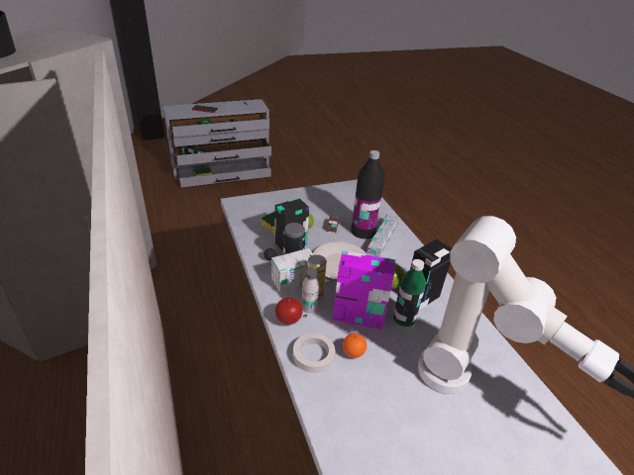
the box near (x=290, y=269) z distance from camera: 133 cm.
the jar near (x=293, y=237) range from camera: 139 cm.
the box near (x=290, y=269) ↔ the point at (x=243, y=345) distance: 83 cm.
camera distance the point at (x=243, y=345) minus the point at (x=453, y=387): 93 cm.
less depth (the point at (x=63, y=291) vs the point at (x=346, y=254)): The point at (x=346, y=254).
measured depth of the point at (x=320, y=335): 121 cm.
deeper of the point at (x=80, y=434) and the point at (x=360, y=351): The point at (x=80, y=434).
